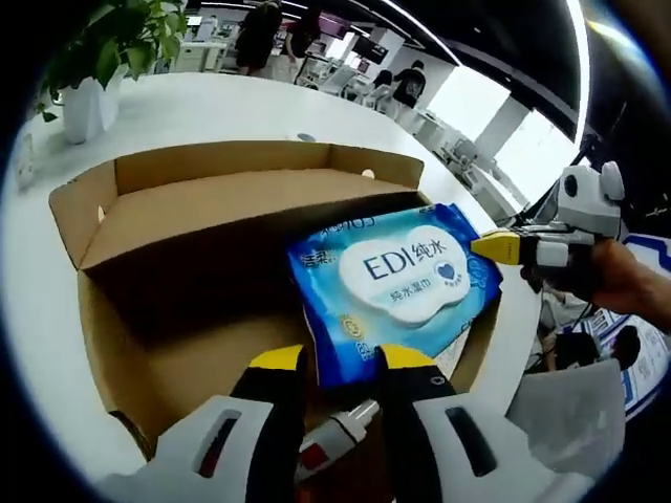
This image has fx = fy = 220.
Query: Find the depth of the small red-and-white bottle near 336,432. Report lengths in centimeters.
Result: 10.8 centimeters
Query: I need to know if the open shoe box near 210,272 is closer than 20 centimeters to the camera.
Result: yes
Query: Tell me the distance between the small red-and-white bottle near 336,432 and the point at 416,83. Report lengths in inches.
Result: 159.9 inches
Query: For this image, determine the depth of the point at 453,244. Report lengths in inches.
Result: 6.8 inches
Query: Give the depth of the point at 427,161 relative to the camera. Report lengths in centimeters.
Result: 73.6 centimeters
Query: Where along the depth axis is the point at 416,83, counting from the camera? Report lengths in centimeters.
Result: 273.4 centimeters
